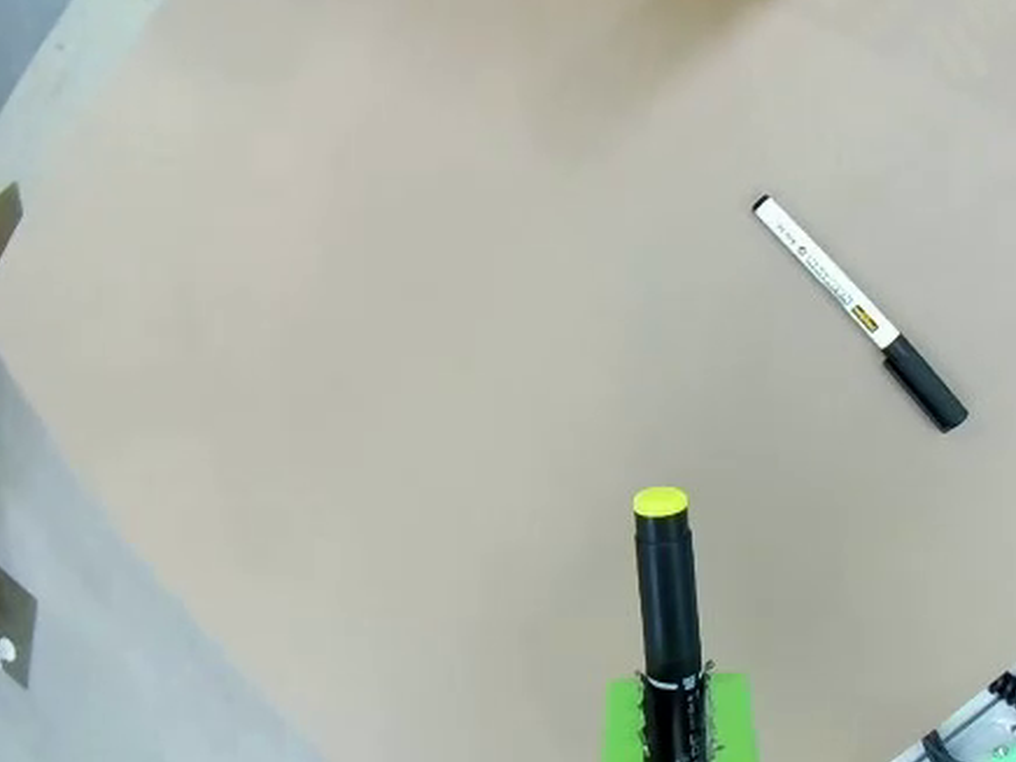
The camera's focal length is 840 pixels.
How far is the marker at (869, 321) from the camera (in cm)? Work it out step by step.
True span: about 13.8 cm
Edges: (763, 196), (958, 425)
Apparent span = sqrt((958 - 763)^2 + (425 - 196)^2) = 301 px
Depth = focal length * true span / apparent span = 840 * 13.8 / 301 = 38.5 cm
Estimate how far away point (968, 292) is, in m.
0.363
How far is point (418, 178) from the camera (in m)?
0.391
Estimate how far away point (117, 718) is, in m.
1.633
